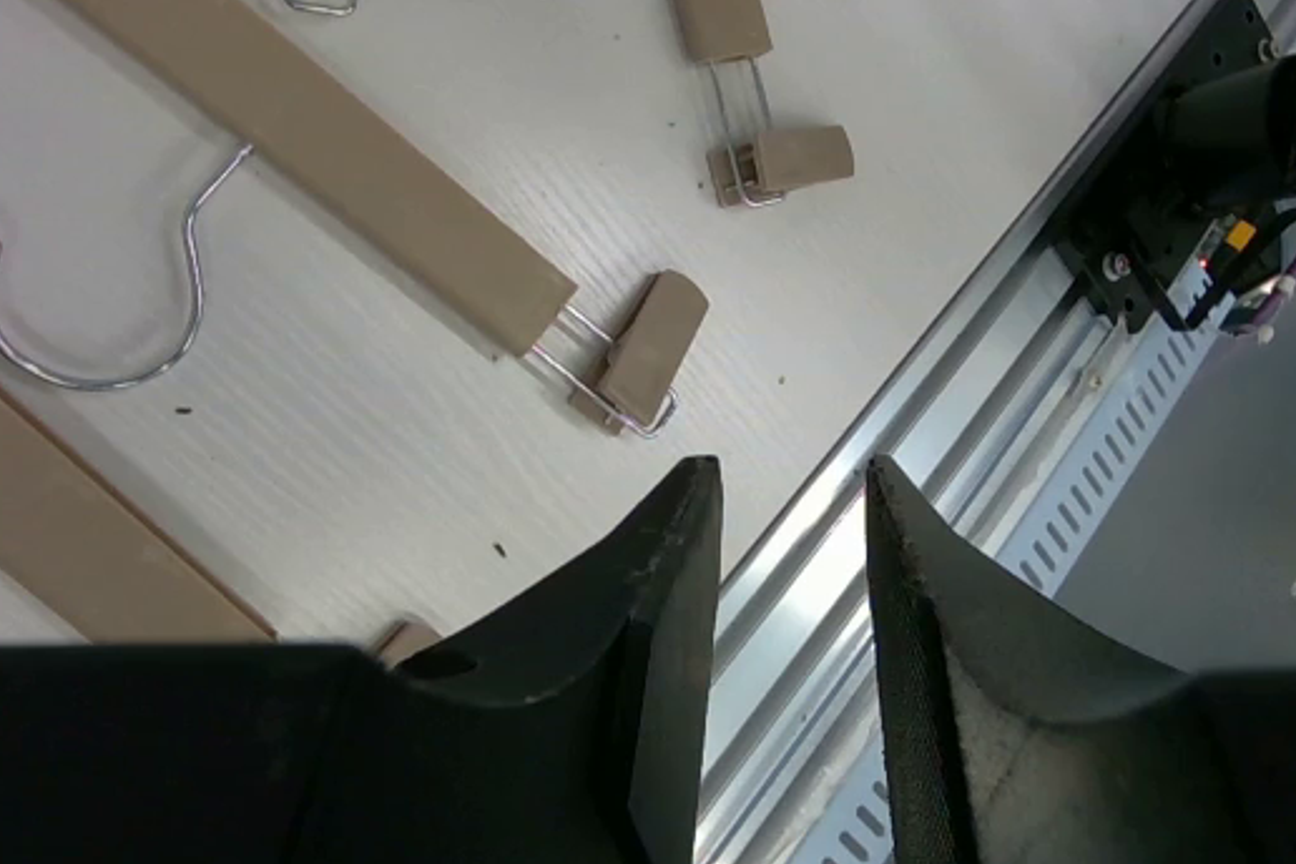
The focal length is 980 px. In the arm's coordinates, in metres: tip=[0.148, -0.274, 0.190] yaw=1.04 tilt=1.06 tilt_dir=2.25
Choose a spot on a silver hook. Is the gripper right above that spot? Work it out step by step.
Silver hook: pixel (26, 365)
Going straight down, the gripper lands at: (478, 459)
Error right in the picture ≈ -0.112 m
Error up in the picture ≈ 0.023 m
Picture right, in the arm's axes = (cos(yaw), sin(yaw)) = (cos(1.04), sin(1.04)) = (0.506, 0.862)
Picture up, in the arm's axes = (-sin(yaw), cos(yaw)) = (-0.862, 0.506)
Move = error right * picture right + error up * picture up = -0.112 * (0.506, 0.862) + 0.023 * (-0.862, 0.506) = (-0.076, -0.085) m
Target = tip + move = (0.148, -0.274) + (-0.076, -0.085) = (0.072, -0.359) m
Distance to move = sqrt((-0.076)^2 + (-0.085)^2) = 0.114 m
Lined up (within 0.02 m)? 0.114 >= 0.02, so no
